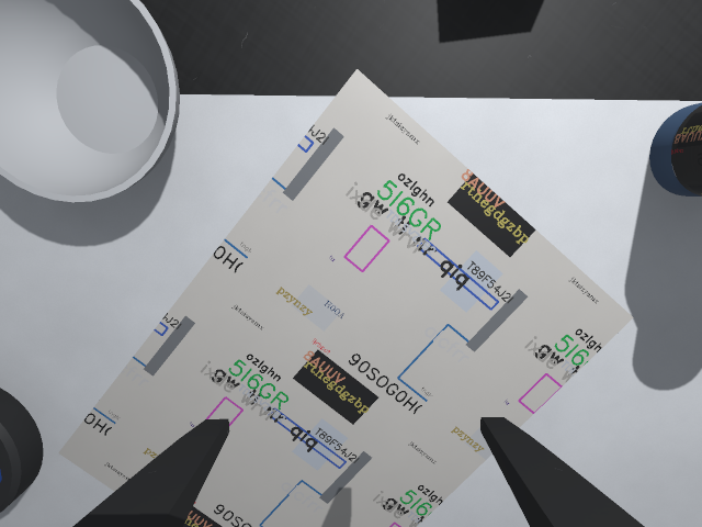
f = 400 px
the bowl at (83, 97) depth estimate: 20.8cm
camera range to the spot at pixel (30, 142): 19.9cm
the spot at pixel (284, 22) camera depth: 20.3cm
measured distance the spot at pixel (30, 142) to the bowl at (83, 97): 3.5cm
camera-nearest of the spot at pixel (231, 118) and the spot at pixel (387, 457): The spot at pixel (231, 118)
